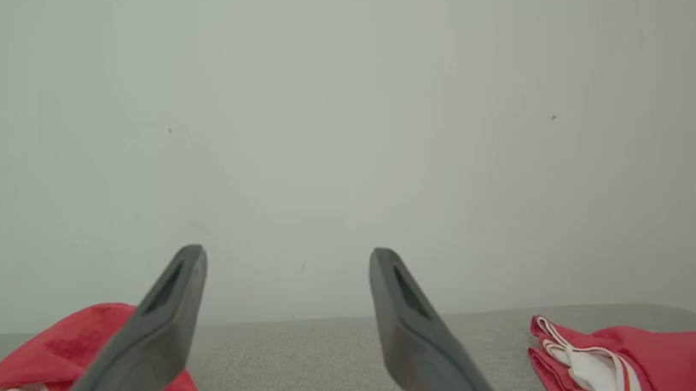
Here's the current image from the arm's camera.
What's the z-distance of the point at (630, 76) from the camera?
622 mm

What depth would a depth sensor at the camera report for the point at (209, 193)?
662 mm

Please tell me the depth of the point at (519, 219) as seen from the camera.
672 mm

How far does the point at (279, 228) lie from the point of view of this shot?
675 mm

is the point at (518, 31) further away than 1000 mm from cam
Reply YES or NO.
NO

What's the depth to the point at (432, 24)?
607 mm

